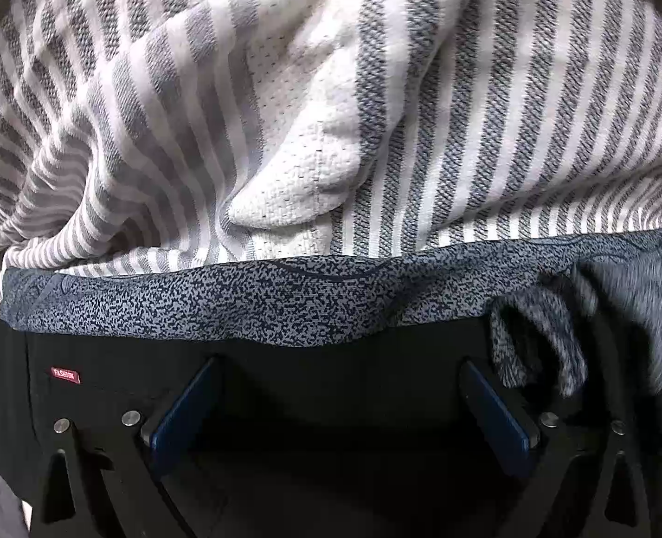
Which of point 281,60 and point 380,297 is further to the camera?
point 380,297

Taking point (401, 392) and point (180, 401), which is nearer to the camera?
point (180, 401)

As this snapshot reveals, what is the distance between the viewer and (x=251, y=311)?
125 mm

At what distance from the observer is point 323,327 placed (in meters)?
0.126

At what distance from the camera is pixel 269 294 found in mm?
122

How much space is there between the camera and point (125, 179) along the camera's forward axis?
119 mm

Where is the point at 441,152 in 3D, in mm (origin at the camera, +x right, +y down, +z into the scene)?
(46, -49, 107)

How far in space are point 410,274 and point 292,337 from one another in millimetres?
60

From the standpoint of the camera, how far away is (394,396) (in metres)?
0.118

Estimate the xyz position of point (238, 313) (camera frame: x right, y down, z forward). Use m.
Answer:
(-0.042, 0.020, 0.125)

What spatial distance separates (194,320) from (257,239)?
1.98 inches

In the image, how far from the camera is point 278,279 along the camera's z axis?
0.393 ft

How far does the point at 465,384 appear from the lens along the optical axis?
10.2 centimetres

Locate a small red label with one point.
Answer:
(66, 374)

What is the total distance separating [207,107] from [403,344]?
0.448ft

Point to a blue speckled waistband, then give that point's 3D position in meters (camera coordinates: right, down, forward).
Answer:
(290, 301), at (-0.018, 0.014, 0.123)

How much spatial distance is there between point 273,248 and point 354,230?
0.040 metres

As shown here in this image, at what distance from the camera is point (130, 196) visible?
0.424ft
